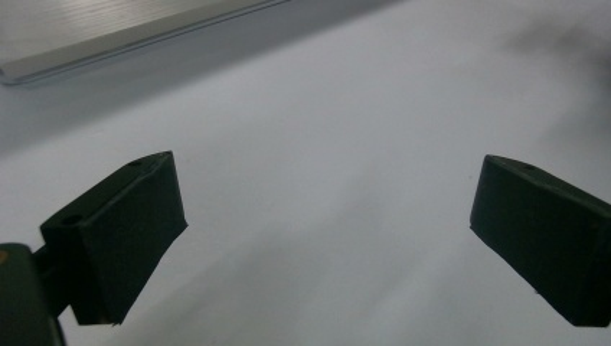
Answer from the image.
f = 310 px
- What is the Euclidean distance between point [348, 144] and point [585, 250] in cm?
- 12.1 centimeters
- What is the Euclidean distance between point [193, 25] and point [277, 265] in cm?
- 16.9 centimeters
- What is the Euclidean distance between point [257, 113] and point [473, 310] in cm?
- 14.5 centimeters
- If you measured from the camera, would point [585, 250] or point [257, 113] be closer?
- point [585, 250]
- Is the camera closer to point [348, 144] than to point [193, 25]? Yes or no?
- yes
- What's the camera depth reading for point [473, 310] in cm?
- 13.4 centimeters
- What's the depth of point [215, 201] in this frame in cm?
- 14.6 centimeters
